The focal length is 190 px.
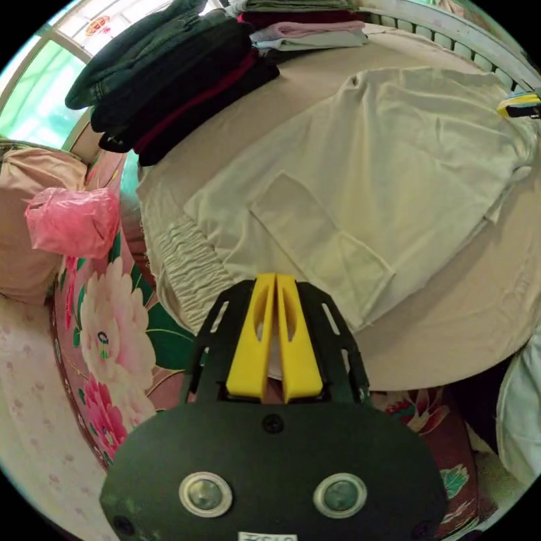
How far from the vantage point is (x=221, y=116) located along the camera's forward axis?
1.016 ft

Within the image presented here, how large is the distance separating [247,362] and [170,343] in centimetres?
33.1

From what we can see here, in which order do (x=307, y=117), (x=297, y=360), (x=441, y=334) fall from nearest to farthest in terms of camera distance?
(x=297, y=360), (x=441, y=334), (x=307, y=117)

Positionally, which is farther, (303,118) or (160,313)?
(160,313)

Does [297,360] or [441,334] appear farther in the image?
[441,334]

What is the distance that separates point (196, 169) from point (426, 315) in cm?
39.9

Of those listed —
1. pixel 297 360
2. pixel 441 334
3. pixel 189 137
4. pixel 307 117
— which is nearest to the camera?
pixel 297 360

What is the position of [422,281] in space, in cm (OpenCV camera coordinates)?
(14.1, 0.9, 13.9)

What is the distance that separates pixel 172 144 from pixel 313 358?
46.2cm

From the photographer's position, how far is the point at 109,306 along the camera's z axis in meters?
0.44

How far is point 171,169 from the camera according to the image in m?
0.32

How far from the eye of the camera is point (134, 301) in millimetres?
383

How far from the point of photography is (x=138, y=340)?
36.3cm

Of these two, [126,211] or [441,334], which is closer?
[441,334]

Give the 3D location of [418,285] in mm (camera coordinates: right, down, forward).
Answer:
(136, 13, 140)

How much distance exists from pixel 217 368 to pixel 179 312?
18.3cm

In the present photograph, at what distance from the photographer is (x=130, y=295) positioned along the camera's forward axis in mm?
393

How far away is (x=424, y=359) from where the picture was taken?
0.450ft

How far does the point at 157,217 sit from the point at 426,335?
405mm

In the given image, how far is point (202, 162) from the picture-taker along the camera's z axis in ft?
0.98

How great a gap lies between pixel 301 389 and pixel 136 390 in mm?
526

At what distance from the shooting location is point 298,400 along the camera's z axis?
59 millimetres

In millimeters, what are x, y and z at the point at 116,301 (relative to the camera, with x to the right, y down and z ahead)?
(-439, 84, 424)
